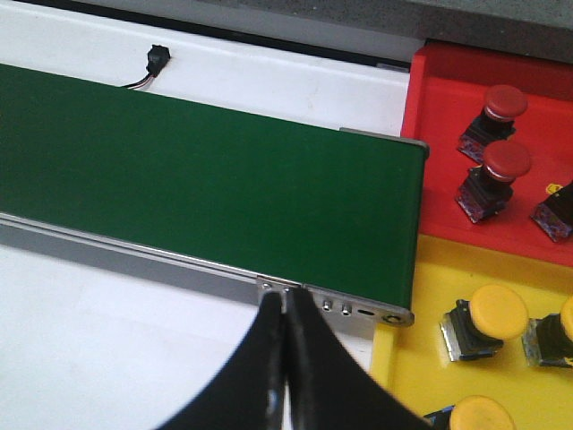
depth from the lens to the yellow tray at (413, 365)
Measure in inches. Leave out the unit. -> 13.7
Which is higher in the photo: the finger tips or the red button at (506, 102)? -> the red button at (506, 102)
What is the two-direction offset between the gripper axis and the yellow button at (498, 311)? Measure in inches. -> 5.4 right and 3.8 down
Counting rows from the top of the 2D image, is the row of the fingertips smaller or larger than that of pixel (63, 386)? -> smaller
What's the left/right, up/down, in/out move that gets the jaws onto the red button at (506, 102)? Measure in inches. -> 7.6 right, 0.7 up and 12.1 forward
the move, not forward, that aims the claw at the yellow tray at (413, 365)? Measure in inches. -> 3.8 right and 6.6 down
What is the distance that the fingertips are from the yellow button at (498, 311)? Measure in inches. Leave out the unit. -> 8.9
